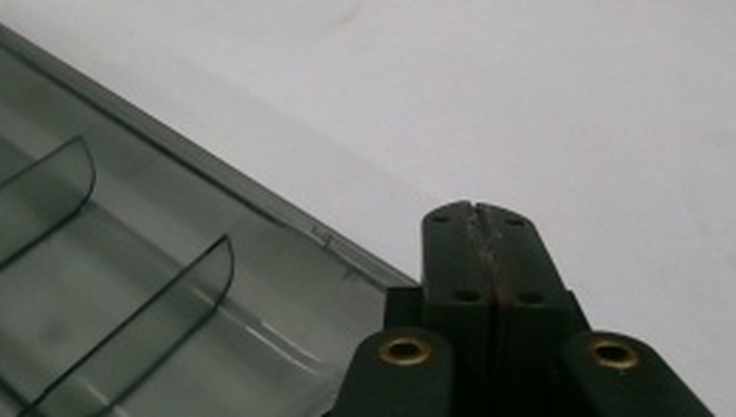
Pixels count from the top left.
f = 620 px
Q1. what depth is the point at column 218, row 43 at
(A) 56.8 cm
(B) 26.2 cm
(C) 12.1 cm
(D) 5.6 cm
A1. B

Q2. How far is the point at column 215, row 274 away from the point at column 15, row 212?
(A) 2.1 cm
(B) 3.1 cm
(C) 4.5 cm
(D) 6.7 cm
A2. D

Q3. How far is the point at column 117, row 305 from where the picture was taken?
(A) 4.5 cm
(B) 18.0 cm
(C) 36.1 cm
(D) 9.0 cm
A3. B

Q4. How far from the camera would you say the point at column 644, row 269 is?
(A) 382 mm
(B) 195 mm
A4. B

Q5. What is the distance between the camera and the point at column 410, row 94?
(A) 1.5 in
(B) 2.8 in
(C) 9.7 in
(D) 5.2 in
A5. C

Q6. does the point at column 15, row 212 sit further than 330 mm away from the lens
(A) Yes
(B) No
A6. B

